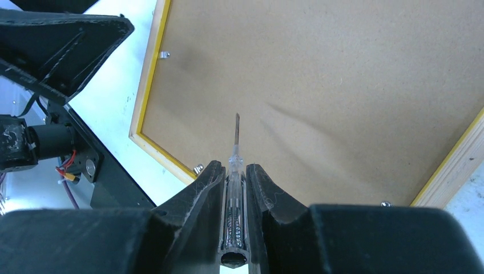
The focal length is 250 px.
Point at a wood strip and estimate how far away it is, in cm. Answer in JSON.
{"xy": [464, 158], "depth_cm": 17.1}
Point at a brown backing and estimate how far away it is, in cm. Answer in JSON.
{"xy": [347, 77], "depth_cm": 20.1}
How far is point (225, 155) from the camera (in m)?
0.280
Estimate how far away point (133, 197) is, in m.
0.397
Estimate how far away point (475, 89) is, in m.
0.161
